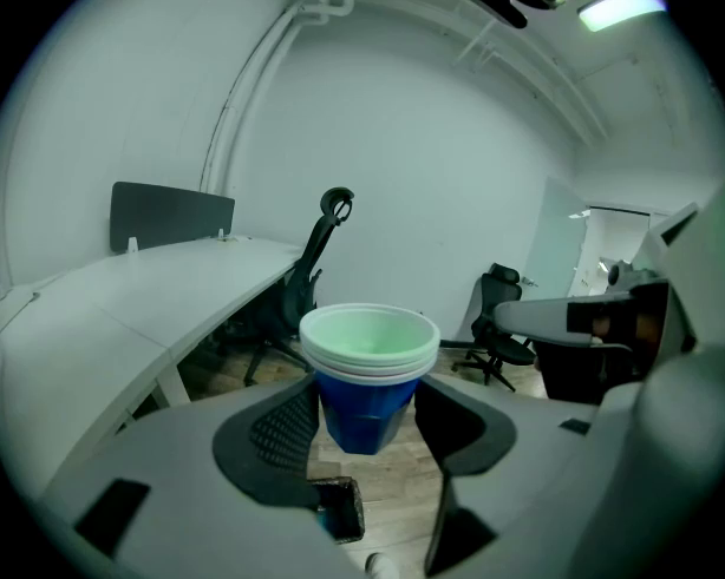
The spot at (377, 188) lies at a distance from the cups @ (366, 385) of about 147 cm.
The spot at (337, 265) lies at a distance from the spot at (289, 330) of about 70 cm.
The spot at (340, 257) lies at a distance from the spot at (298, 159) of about 81 cm.
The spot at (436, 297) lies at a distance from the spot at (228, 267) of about 164 cm.
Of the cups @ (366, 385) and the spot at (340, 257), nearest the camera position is the cups @ (366, 385).
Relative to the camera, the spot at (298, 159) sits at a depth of 109 cm.
